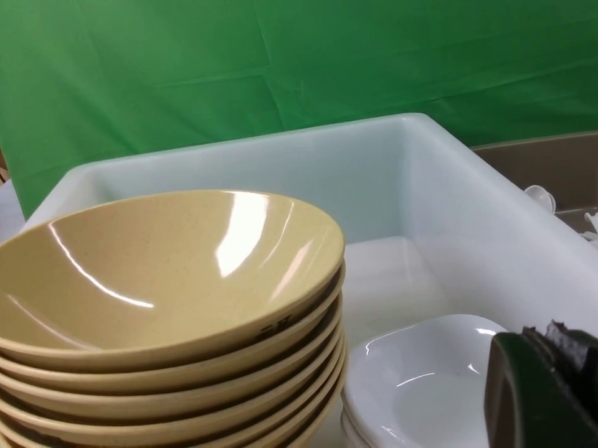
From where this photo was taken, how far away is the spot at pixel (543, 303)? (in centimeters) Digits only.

36.3

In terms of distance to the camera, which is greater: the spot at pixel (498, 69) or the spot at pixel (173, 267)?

spot at pixel (498, 69)

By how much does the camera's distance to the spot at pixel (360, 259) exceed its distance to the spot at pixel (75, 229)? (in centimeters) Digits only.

22.1

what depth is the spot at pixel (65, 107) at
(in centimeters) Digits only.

66.8

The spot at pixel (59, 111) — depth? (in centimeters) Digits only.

66.9

